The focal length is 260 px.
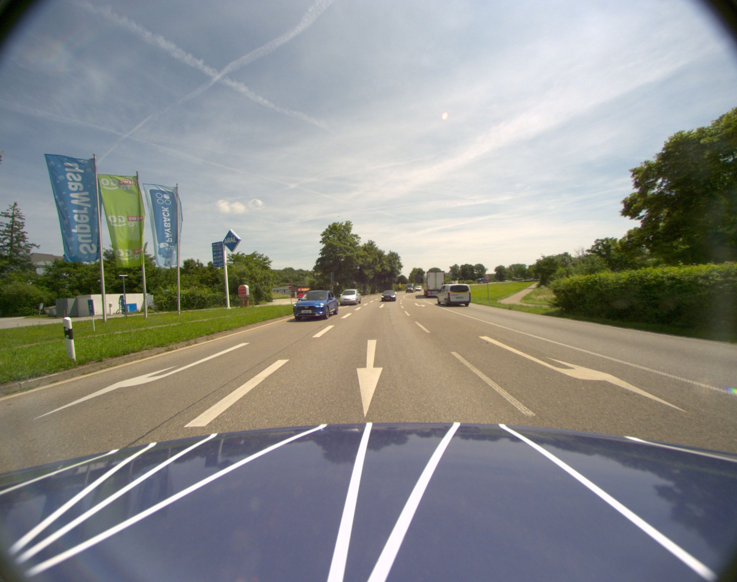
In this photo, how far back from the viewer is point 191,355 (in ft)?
24.6

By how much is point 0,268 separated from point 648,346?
68.9 m

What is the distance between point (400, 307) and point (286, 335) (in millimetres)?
14284

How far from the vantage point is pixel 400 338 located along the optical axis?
29.2 feet

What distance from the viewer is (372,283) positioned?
2511 inches

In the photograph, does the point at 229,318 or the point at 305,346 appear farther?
the point at 229,318

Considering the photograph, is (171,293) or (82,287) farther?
(82,287)

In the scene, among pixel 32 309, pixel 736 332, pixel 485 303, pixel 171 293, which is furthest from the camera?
pixel 32 309

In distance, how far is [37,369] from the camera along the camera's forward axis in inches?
214

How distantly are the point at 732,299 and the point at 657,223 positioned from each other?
10099 millimetres

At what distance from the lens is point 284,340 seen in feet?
30.5

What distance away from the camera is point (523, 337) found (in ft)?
27.2

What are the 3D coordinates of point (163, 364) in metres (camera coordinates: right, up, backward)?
(-5.27, -1.81, -6.61)

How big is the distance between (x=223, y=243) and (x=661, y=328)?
2817 cm

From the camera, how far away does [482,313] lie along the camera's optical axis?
16447mm

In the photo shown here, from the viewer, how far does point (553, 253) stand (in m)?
72.0

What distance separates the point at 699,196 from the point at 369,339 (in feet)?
55.3

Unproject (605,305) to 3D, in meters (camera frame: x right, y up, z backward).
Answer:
(10.34, -0.51, -11.35)

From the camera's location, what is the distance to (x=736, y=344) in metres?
6.65

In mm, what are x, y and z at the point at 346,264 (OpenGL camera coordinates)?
(-4209, 5207, -46190)

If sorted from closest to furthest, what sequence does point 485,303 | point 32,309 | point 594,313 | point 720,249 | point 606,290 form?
point 606,290 < point 594,313 < point 720,249 < point 485,303 < point 32,309

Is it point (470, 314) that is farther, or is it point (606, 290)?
point (470, 314)

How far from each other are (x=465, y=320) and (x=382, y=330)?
477cm
